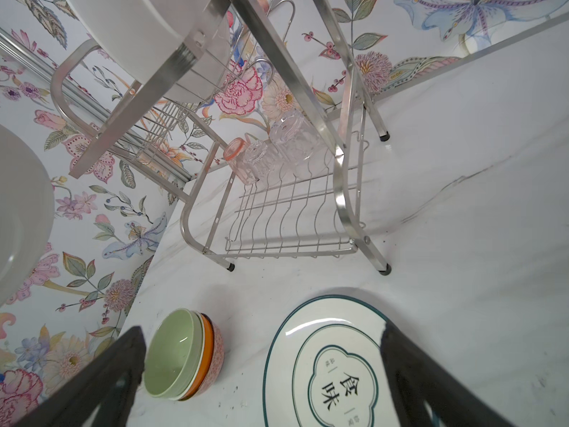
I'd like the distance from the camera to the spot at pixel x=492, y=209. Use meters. Approximately 0.307 meters.
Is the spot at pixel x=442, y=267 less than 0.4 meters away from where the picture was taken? Yes.
